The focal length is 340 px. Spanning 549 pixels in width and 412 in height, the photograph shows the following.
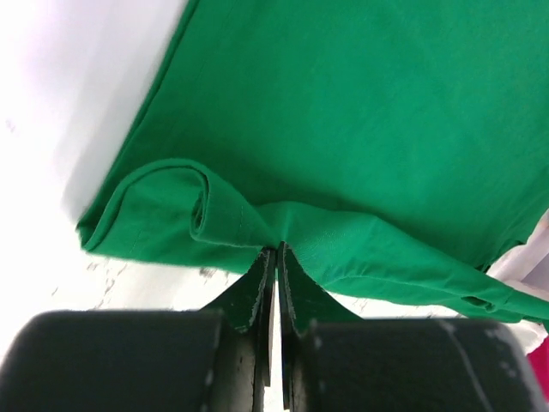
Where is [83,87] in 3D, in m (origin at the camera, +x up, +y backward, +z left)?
(0.047, -0.132, 0.078)

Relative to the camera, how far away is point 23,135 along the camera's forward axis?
13.1cm

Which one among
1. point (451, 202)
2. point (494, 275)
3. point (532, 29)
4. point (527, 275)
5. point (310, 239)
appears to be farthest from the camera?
point (527, 275)

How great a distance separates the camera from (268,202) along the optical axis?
0.22 meters

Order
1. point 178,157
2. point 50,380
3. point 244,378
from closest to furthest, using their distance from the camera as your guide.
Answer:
point 50,380
point 244,378
point 178,157

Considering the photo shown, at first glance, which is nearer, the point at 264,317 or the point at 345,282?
the point at 264,317

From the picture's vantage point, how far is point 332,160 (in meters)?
0.22

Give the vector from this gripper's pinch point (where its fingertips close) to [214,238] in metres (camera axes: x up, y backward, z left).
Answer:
(0.005, -0.004, 0.028)

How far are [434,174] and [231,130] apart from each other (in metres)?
0.20

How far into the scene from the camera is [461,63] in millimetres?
234

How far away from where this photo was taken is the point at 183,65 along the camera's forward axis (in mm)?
145

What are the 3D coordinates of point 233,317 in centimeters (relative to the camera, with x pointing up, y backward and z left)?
(-2.3, -7.0, 1.0)

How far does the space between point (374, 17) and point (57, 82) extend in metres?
0.15

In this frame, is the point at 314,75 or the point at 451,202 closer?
the point at 314,75

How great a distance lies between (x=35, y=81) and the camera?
0.405 feet

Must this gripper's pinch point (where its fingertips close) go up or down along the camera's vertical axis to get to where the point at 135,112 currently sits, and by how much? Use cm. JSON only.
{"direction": "up", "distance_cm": 6.0}

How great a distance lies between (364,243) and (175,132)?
173 millimetres

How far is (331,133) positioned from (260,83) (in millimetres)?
61

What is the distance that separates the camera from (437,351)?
3.1 centimetres

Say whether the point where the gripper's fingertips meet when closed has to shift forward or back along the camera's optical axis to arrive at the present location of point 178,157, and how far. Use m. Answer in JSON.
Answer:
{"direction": "forward", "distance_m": 0.020}

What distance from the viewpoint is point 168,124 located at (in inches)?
6.17

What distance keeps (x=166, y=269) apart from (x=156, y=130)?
0.09m

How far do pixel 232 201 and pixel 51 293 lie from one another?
0.11m

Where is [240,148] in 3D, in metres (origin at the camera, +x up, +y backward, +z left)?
(0.032, -0.184, 0.021)

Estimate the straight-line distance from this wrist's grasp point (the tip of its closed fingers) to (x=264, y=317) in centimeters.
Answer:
5.6

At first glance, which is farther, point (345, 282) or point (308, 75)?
point (345, 282)

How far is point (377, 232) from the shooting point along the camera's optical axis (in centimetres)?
27.1
